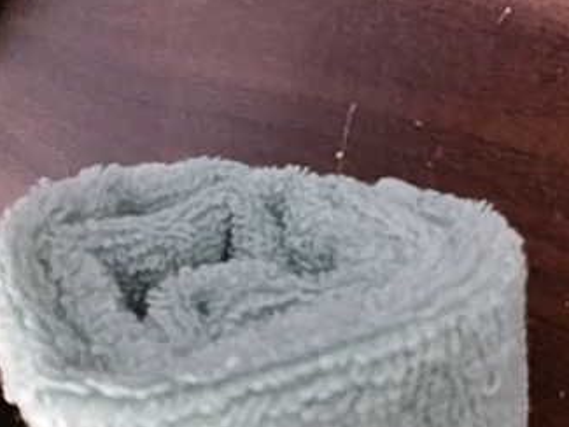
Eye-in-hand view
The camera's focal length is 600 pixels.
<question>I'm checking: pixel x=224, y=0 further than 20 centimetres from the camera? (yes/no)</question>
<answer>no</answer>
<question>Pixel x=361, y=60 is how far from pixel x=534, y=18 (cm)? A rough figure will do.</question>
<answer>approx. 3 centimetres</answer>
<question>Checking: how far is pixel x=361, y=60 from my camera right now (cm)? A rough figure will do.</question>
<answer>approx. 11 centimetres</answer>
